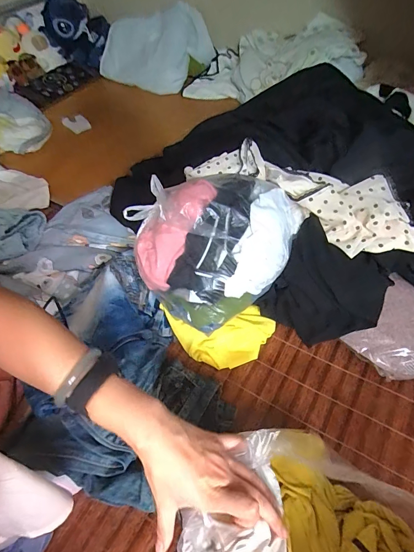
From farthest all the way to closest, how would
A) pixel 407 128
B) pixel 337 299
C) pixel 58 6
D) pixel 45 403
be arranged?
1. pixel 58 6
2. pixel 407 128
3. pixel 337 299
4. pixel 45 403

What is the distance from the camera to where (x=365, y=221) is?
574 millimetres

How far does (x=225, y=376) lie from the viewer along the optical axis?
62.8cm

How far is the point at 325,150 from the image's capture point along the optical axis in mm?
644

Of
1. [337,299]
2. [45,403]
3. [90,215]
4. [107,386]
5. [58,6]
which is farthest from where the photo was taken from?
[58,6]

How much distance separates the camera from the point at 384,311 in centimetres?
55.4

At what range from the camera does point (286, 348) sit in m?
0.649

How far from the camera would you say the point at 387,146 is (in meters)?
0.596

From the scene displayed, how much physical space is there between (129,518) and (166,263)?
15.77 inches

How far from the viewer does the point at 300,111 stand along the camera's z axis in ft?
2.324

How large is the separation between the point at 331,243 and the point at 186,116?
0.856 m

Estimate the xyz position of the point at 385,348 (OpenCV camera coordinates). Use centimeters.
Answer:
(28.3, 11.5, 53.2)

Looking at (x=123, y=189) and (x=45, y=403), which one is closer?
(x=45, y=403)

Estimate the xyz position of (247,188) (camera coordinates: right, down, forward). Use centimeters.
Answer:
(7.0, -15.3, 58.3)

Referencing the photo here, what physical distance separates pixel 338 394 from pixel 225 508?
334 millimetres

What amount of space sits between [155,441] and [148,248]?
34.7 cm

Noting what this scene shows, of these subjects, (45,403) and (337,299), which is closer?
(45,403)

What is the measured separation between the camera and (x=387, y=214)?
1.829 ft

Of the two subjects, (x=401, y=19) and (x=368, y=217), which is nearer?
(x=368, y=217)

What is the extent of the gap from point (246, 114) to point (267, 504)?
80.9 centimetres

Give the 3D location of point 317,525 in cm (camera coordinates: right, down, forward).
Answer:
(14.2, 32.1, 43.1)

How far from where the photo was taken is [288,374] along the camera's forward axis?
0.624 meters

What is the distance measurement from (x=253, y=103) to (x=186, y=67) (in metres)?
0.534
